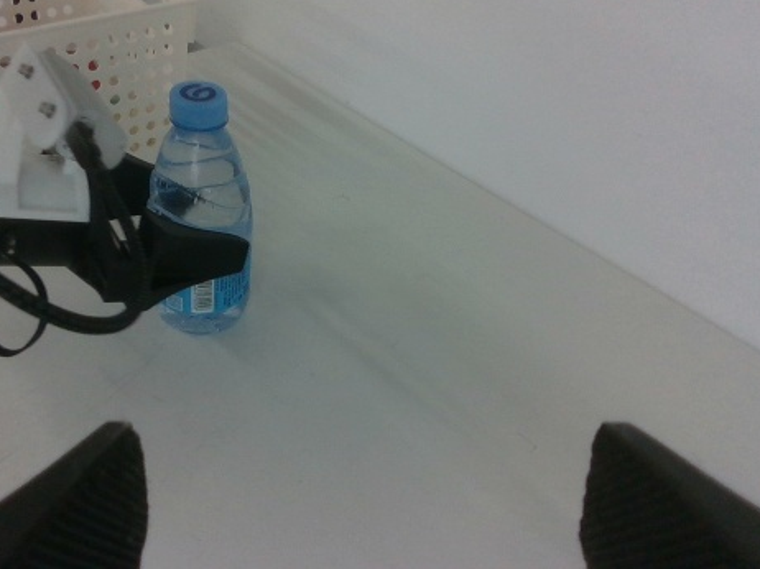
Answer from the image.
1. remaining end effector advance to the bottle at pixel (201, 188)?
309 millimetres
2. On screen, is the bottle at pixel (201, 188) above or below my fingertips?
above
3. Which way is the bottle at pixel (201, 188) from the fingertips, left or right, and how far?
79 millimetres to the left
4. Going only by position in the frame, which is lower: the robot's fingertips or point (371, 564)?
point (371, 564)
